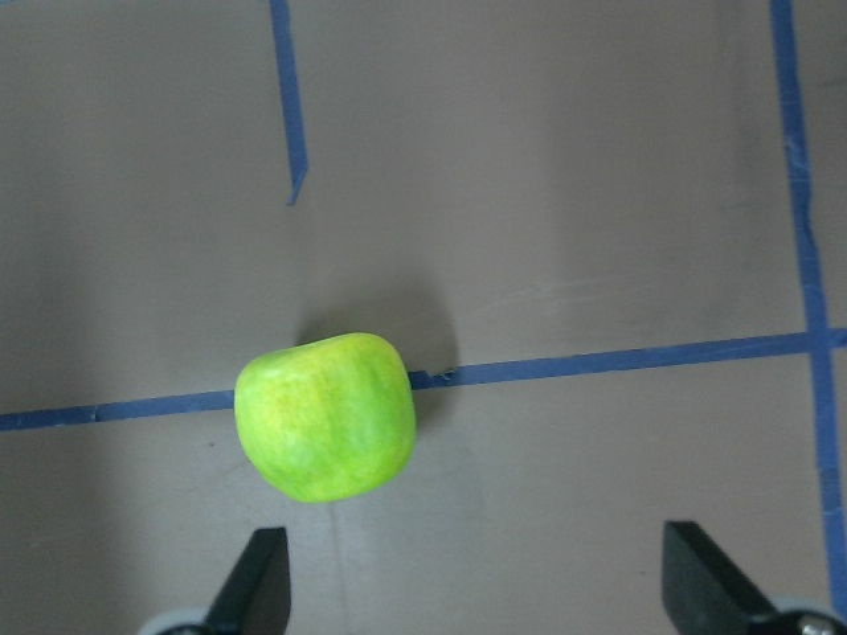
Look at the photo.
Input: Checking alignment with the green apple: does the arm go left or right?
Output: Left
Input: How far forward is the green apple, measured from the fingertips along where the gripper points?
Output: 0.097m
